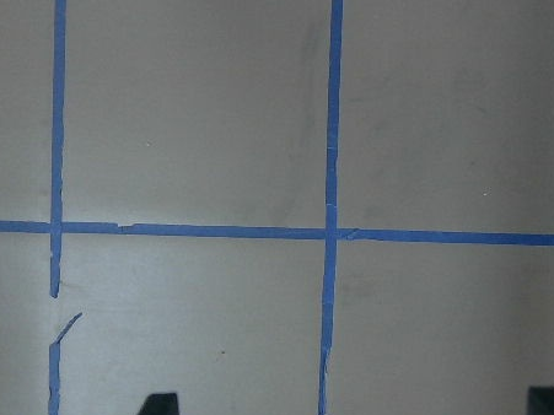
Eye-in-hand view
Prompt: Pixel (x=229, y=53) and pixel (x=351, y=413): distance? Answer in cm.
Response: 34.1 centimeters.

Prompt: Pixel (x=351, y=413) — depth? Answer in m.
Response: 0.518 meters.

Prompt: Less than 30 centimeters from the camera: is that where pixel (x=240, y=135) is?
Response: No.

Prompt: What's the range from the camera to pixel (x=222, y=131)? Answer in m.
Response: 0.510 meters.

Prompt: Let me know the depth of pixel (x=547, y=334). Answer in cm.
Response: 50.3 centimeters.

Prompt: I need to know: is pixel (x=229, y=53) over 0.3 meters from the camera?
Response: Yes.

